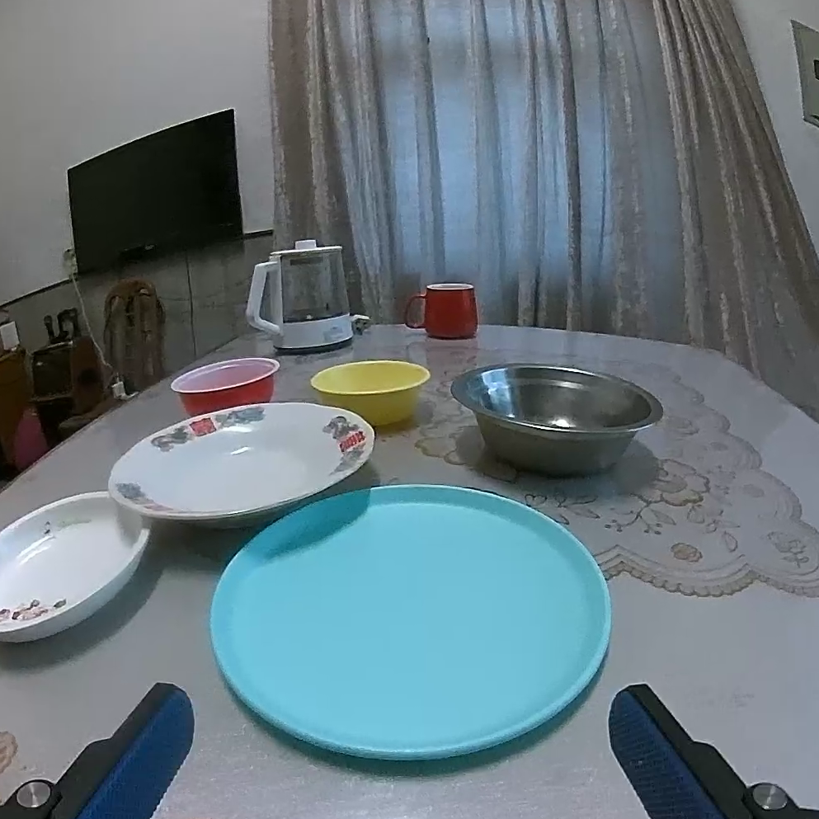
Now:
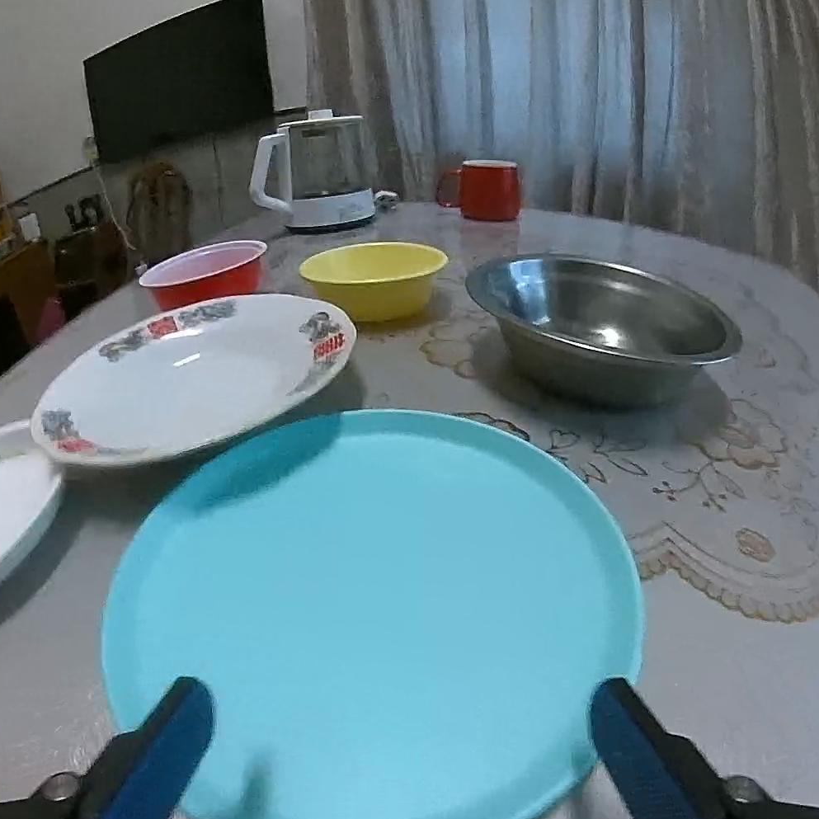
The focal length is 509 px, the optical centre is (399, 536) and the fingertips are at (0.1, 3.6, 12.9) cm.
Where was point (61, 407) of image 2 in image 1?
[130, 481]
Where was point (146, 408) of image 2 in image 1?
[207, 485]
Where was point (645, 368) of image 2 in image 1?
[593, 440]
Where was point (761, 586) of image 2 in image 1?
[695, 577]
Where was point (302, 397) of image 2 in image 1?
[341, 476]
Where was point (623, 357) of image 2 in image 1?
[578, 433]
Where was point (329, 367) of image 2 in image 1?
[359, 455]
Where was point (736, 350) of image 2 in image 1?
[658, 420]
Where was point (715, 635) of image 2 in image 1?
[660, 609]
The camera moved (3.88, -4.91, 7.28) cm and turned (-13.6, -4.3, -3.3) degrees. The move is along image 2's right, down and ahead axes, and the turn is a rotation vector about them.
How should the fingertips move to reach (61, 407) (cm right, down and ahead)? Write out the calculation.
In image 1: (130, 481)
Lens distortion: too large to triangulate
Depth ≈ 24.7 cm
Right of the camera ≈ -20.2 cm
Down from the camera ≈ -7.7 cm
Offset = (right, down, depth) - fingertips = (-20.2, -7.7, 24.7) - (0.1, 3.6, 12.9) = (-20.3, -11.3, 11.8) cm
Between the fingers? no
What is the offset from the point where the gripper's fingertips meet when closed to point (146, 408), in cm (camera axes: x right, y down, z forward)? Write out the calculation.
In image 1: (207, 485)
Lens distortion: too large to triangulate
Depth ≈ 28.9 cm
Right of the camera ≈ -16.2 cm
Down from the camera ≈ -8.2 cm
Offset = (right, down, depth) - fingertips = (-16.2, -8.2, 28.9) - (0.1, 3.6, 12.9) = (-16.3, -11.8, 16.0) cm
Between the fingers? no
